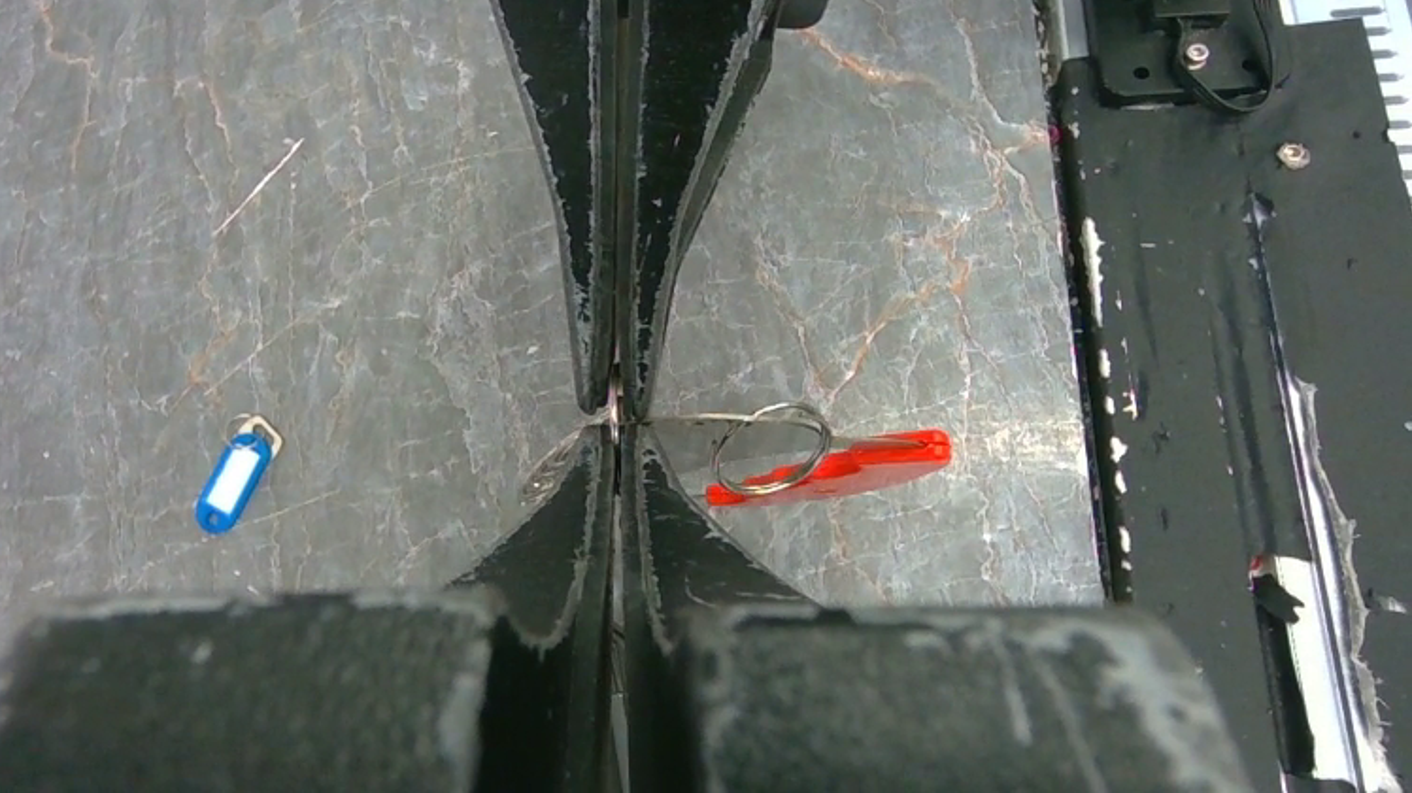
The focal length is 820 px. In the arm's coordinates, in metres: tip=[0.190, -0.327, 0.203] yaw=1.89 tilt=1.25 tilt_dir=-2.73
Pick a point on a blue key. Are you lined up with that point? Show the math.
Blue key: at (233, 478)
Where the gripper would land if lowered straight down: (745, 550)
Error right in the image: about -0.233 m
Error up in the image: about 0.037 m
Image right, in the arm's axes = (cos(yaw), sin(yaw)) = (cos(1.89), sin(1.89)) = (-0.314, 0.949)
Image up, in the arm's axes = (-sin(yaw), cos(yaw)) = (-0.949, -0.314)
Move = error right * image right + error up * image up = -0.233 * (-0.314, 0.949) + 0.037 * (-0.949, -0.314) = (0.038, -0.233) m
New position = tip + move = (0.190, -0.327) + (0.038, -0.233) = (0.228, -0.560) m
Length of the move = sqrt(0.038^2 + (-0.233)^2) = 0.236 m
Lined up (within 0.02 m)? 0.236 >= 0.02, so no
